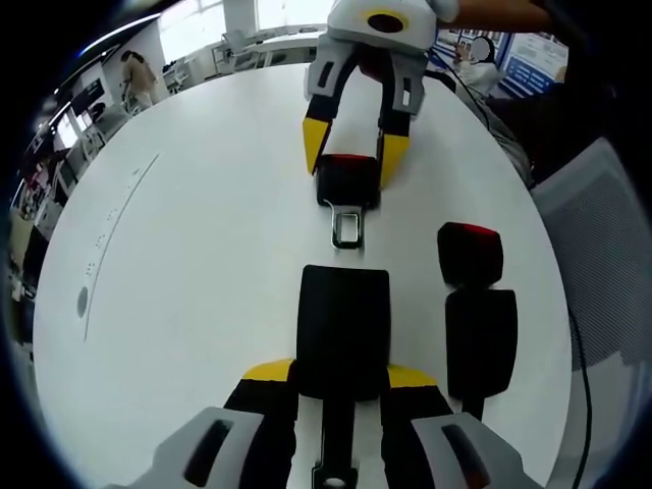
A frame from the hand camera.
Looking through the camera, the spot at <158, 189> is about 18 cm away.
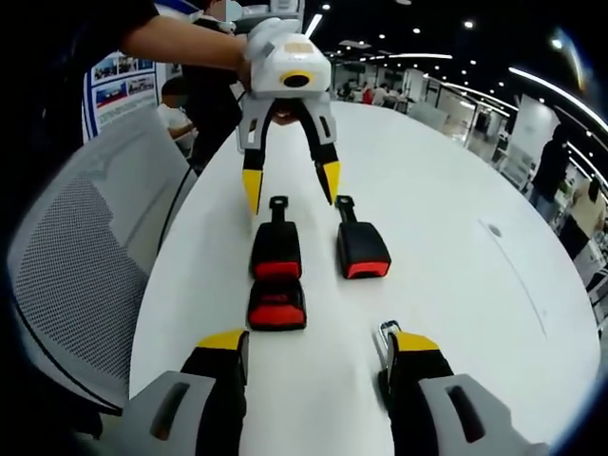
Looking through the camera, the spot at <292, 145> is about 50 cm away.
